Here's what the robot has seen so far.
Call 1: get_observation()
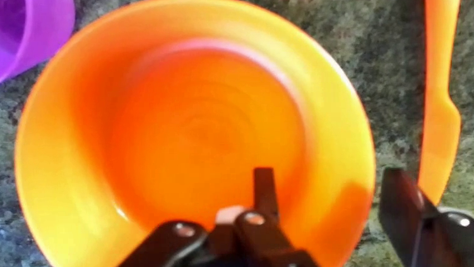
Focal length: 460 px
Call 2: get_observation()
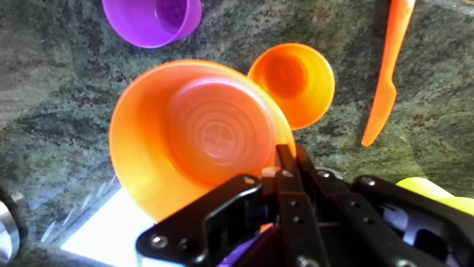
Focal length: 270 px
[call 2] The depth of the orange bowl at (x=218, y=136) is 203 millimeters.
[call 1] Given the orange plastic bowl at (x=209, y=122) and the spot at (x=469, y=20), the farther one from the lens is the spot at (x=469, y=20).
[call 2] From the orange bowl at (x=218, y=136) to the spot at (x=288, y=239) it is 133 millimeters.
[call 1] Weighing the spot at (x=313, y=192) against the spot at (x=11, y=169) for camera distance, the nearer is the spot at (x=313, y=192).
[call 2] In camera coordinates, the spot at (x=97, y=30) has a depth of 325 millimeters.
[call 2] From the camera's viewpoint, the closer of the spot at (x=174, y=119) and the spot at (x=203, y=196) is the spot at (x=203, y=196).
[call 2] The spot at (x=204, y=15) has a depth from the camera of 305 millimeters.
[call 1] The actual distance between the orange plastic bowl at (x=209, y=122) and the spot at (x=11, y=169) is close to 173 millimeters.
